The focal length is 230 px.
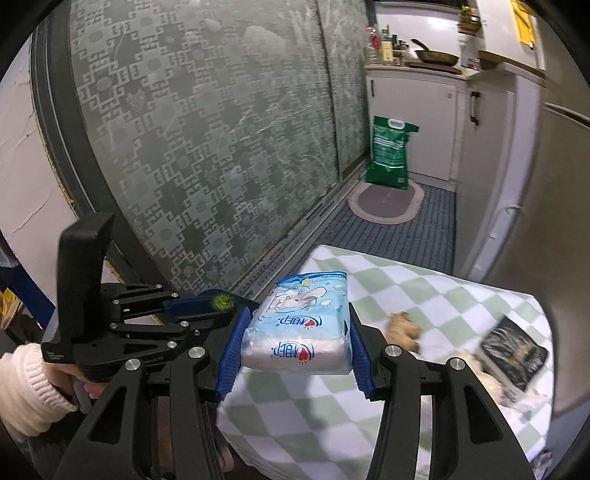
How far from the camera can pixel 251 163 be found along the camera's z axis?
0.587 meters

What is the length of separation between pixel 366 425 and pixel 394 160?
4.268ft

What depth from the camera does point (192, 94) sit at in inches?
14.44

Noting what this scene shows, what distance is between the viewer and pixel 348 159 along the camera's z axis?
1.179 m

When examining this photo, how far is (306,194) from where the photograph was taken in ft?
2.855

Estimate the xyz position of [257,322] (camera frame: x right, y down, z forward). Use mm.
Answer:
(-19, 38, 112)

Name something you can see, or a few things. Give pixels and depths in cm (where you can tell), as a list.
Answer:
- black packet [514,351]
- blue-and-white tissue pack [299,329]: 10.0 cm
- green-and-white checked cloth [435,295]: 19.6 cm
- ginger root [404,329]: 17.1 cm

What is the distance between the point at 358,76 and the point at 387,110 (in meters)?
0.275

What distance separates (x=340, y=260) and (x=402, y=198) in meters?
1.078

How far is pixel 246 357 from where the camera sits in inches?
3.79

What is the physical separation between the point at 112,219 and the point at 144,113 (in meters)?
0.319

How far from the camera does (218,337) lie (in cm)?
9.0

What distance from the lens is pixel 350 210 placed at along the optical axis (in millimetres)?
1108

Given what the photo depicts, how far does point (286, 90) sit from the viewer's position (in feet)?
1.925

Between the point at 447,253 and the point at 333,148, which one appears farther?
the point at 333,148

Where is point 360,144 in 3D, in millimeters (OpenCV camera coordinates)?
(415, -661, 1279)
